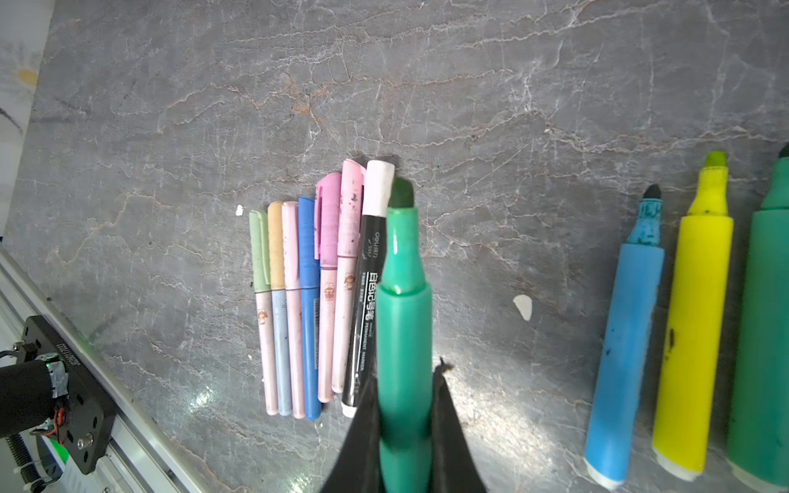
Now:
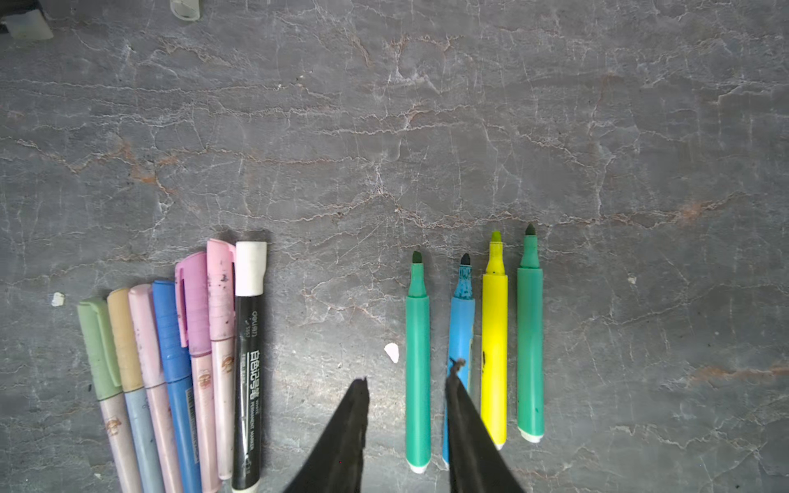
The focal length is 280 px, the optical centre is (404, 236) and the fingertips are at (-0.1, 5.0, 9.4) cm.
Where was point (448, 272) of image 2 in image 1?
[619, 213]
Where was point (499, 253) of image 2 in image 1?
[720, 183]
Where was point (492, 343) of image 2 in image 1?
[690, 319]
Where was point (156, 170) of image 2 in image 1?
[310, 102]
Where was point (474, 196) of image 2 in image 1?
[675, 107]
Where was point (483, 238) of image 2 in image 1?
[685, 167]
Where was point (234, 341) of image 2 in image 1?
[357, 261]
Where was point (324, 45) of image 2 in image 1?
out of view
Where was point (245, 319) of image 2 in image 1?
[369, 238]
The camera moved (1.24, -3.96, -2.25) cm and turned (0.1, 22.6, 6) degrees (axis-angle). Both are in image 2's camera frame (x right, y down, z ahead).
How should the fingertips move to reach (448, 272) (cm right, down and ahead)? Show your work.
In image 1: (619, 213)
Lens distortion: small
With the camera's turn undone = (619, 213) rotated by (-0.1, -22.6, -6) degrees = (476, 204)
Parallax in y = 204 - 272 = -68 px
Pixels from centre = 204 - 236 = -32 px
Depth = (focal length * move down - pixels from centre * move ahead) / parallax = (280 * (-3.96) - (-32) * (-2.25)) / (-68) = (-1108.8 - 72) / (-68) = -1180.8 / (-68) = 17.4 cm
Right of the camera: about 2.8 cm
Down from the camera: about 2.1 cm
From the fingertips = (right, down, depth) - fingertips = (2.8, 2.1, 17.4) - (-0.1, 5.0, 9.4) = (2.9, -2.9, 8.0) cm
Between the fingers? no
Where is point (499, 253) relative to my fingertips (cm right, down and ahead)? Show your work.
In image 1: (720, 183)
Lens distortion: small
With the camera's turn undone = (720, 183) rotated by (-0.1, -22.6, -6) degrees = (535, 178)
Parallax in y = 178 - 253 = -75 px
Pixels from centre = 178 - 236 = -58 px
Depth = (focal length * move down - pixels from centre * move ahead) / parallax = (280 * (-3.96) - (-58) * (-2.25)) / (-75) = (-1108.8 - 130.5) / (-75) = -1239.3 / (-75) = 16.5 cm
Right of the camera = (x - centre x) * depth / focal length = (499 - 404) * 16.5 / 280 = 5.6 cm
Down from the camera = (y - centre y) * depth / focal length = (253 - 236) * 16.5 / 280 = 1.0 cm
From the fingertips = (right, down, depth) - fingertips = (5.6, 1.0, 16.5) - (-0.1, 5.0, 9.4) = (5.7, -4.0, 7.1) cm
Between the fingers? no
